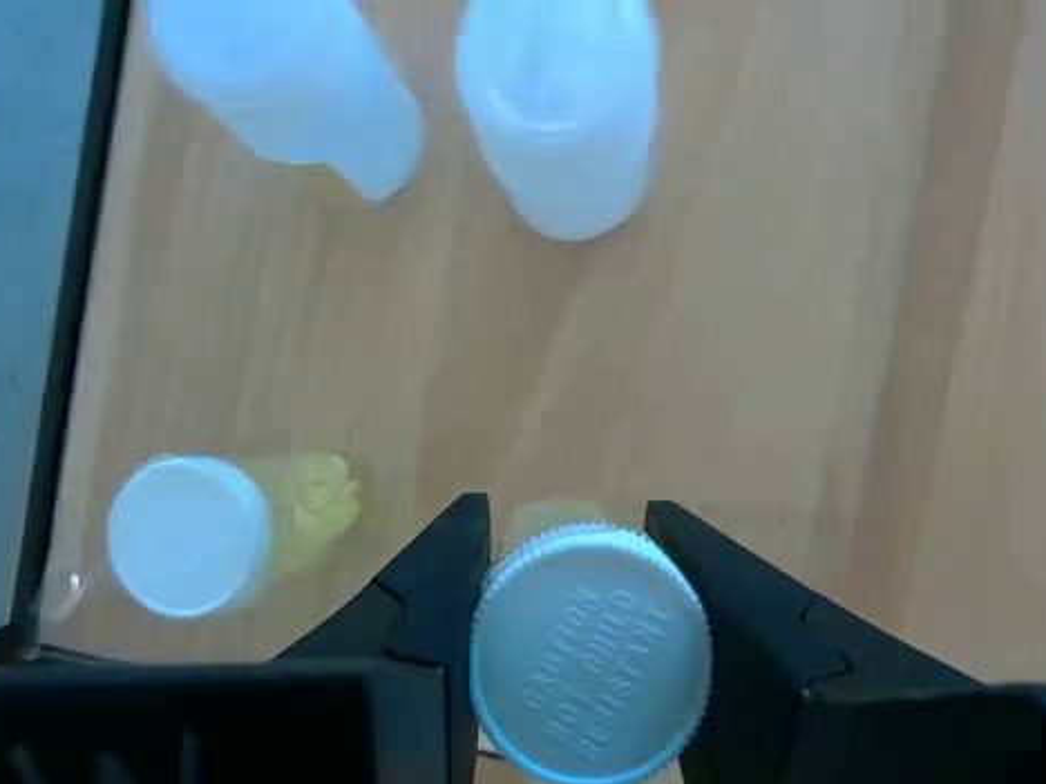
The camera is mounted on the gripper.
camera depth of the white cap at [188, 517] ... 11.8 cm
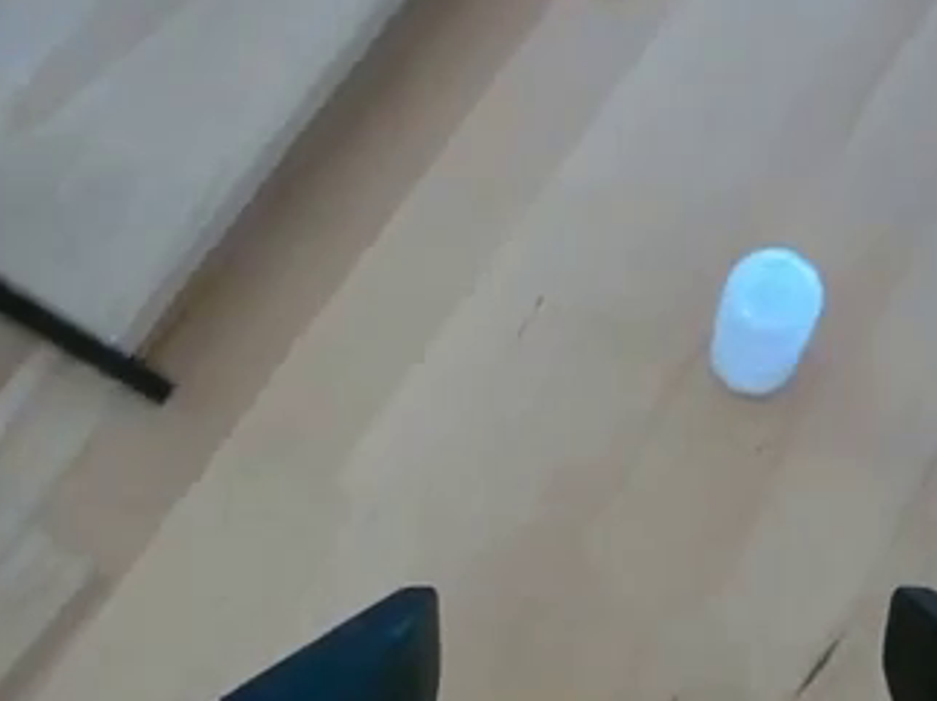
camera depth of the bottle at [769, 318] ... 30.8 cm
